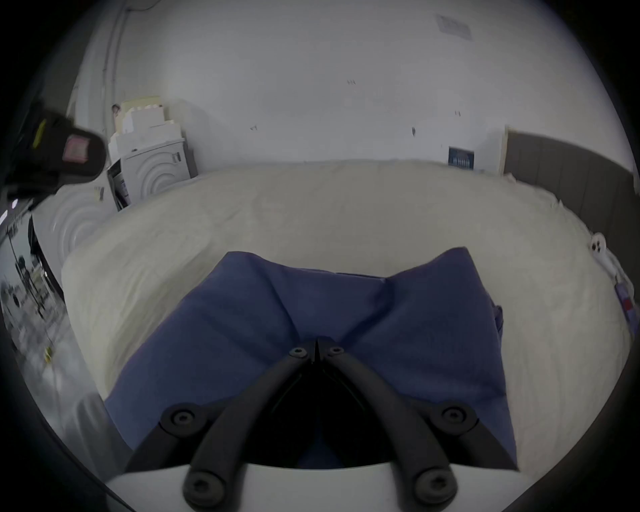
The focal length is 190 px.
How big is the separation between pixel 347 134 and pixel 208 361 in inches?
45.66

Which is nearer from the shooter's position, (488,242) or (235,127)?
(488,242)

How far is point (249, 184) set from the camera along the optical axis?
513mm

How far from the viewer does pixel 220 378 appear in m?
0.096

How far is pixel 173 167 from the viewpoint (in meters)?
1.008

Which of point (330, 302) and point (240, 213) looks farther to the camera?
point (240, 213)

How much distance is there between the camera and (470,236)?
0.217m

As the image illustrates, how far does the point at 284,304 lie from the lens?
137 millimetres

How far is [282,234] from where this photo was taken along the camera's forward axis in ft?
0.816

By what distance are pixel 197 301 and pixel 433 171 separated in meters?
0.743

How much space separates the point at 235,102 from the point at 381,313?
57.94 inches

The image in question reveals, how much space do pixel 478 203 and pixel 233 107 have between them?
1.435 m

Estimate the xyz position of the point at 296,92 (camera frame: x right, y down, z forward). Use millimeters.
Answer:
(-139, -959, 845)

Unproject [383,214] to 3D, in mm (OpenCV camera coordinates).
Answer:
(98, -64, 280)

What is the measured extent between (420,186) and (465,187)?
0.525ft

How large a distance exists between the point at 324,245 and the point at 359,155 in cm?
98.6

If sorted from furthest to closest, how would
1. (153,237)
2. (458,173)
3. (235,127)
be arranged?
(235,127)
(458,173)
(153,237)

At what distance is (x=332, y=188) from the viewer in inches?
15.84

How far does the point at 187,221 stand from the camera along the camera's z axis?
0.328 metres

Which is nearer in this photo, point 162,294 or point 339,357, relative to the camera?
point 339,357

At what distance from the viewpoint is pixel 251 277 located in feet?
0.488

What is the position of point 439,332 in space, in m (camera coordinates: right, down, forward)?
(0.083, 0.053, 0.109)

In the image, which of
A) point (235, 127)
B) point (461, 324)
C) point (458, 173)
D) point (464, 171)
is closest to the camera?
point (461, 324)
